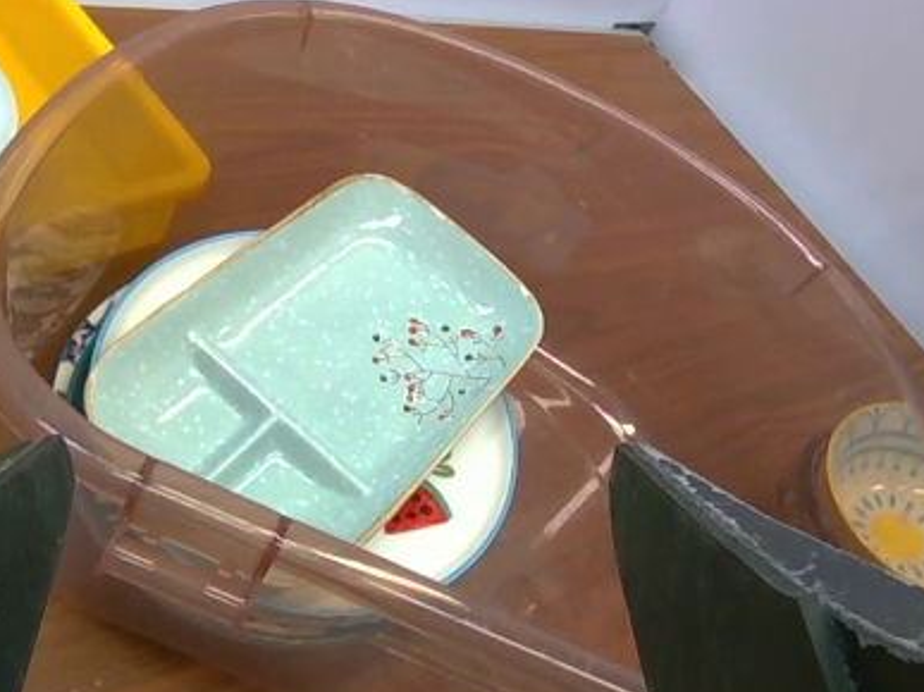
In image coordinates, is the plate seen at [316, 373] located right or left of the patterned bowl seen at [875, 466]?

left

Is the gripper's fingertip position past the plate seen at [316, 373] after moving 40cm forward?

Yes.

Would advancing the gripper 7cm along its pointing direction leave the fingertips short of the point level with the patterned bowl seen at [875, 466]?

Yes.

